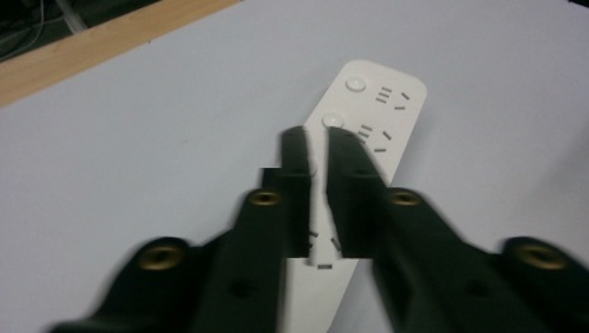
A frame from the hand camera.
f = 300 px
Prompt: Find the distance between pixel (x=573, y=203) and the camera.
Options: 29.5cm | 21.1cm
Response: 21.1cm

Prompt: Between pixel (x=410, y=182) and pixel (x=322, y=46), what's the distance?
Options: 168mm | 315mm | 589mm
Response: 168mm

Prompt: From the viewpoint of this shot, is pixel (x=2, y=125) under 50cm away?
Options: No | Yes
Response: Yes

